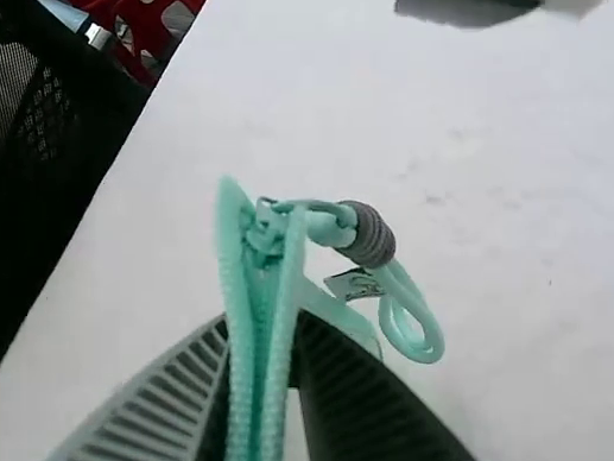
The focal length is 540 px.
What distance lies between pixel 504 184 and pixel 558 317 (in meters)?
0.08

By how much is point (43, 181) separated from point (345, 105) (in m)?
0.48

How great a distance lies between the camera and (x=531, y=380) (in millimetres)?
278

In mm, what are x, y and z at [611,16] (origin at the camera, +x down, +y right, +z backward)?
(-132, 187, -333)

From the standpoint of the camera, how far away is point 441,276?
31.7 cm

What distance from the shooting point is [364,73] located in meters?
0.40

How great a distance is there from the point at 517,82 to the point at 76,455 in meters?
0.34

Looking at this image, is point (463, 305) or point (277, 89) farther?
point (277, 89)

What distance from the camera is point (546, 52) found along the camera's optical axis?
13.45 inches

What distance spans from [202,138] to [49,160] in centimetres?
35.1

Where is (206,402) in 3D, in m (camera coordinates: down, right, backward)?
(0.031, -0.018, -0.096)

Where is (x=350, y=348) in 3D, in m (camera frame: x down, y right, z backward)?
(0.024, 0.009, -0.112)

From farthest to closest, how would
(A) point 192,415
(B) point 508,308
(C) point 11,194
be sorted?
(C) point 11,194 > (B) point 508,308 > (A) point 192,415

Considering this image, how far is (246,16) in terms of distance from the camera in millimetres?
473

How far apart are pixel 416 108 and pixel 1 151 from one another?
1.678 feet

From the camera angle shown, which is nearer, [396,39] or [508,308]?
[508,308]

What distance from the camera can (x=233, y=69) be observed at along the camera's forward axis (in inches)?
17.89

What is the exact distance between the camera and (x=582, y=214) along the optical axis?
29.7 cm

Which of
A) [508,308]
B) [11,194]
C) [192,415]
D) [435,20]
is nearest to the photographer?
[192,415]

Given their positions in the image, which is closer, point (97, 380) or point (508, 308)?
point (508, 308)

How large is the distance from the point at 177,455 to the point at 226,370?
2.4 cm

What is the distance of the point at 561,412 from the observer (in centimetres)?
26.7

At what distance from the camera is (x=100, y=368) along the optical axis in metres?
0.40
